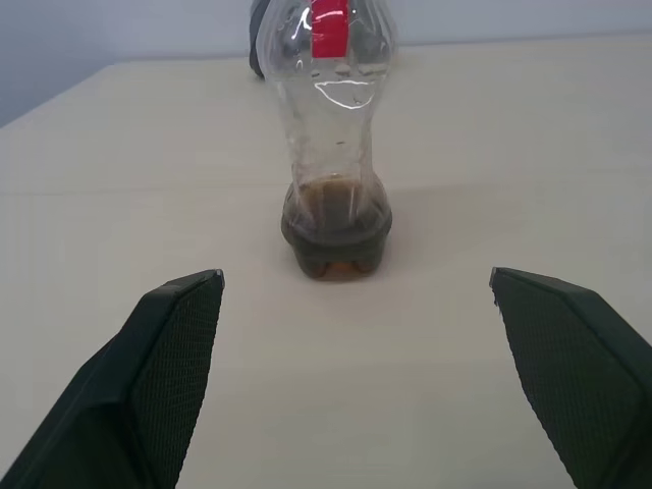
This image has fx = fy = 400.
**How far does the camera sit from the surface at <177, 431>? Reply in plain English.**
7.0 cm from the camera.

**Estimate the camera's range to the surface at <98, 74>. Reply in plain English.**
Somewhere near 53.9 cm.

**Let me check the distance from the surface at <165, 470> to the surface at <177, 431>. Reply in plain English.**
~0.6 cm

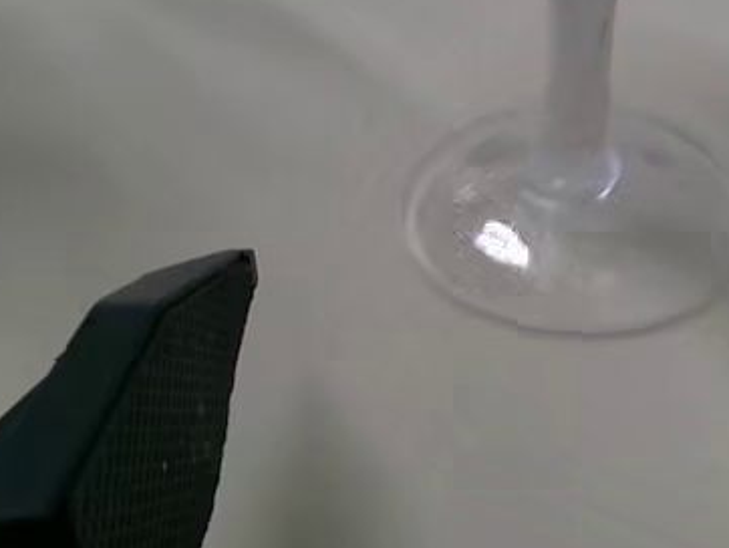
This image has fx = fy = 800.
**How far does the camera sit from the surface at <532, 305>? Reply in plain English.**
15.1 cm from the camera.

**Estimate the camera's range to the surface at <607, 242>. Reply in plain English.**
Somewhere near 15.9 cm.

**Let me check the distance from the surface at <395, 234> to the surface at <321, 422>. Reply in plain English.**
~5.1 cm

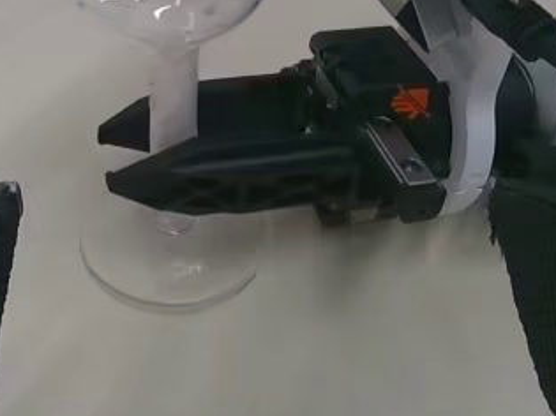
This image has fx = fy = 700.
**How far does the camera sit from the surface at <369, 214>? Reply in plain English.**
23.3 cm from the camera.

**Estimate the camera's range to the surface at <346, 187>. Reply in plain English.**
Somewhere near 22.2 cm.

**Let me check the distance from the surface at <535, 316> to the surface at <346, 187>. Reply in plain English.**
~12.8 cm

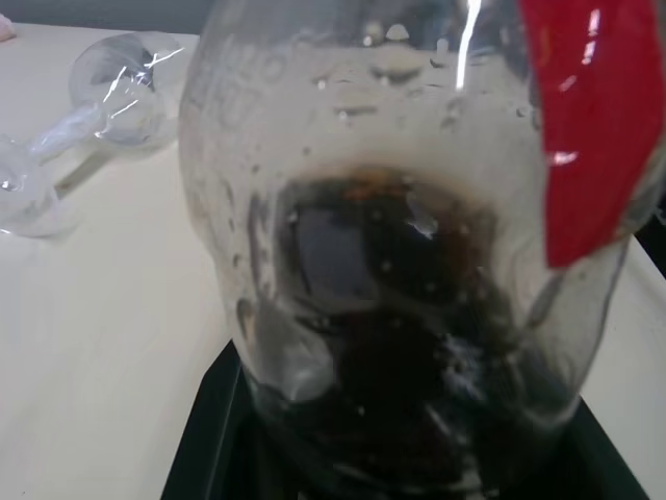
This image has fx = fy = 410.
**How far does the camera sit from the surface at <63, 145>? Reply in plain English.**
23.8 cm from the camera.

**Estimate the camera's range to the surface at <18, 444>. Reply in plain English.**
Somewhere near 14.0 cm.

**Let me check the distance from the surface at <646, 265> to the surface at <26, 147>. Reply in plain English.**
~32.4 cm

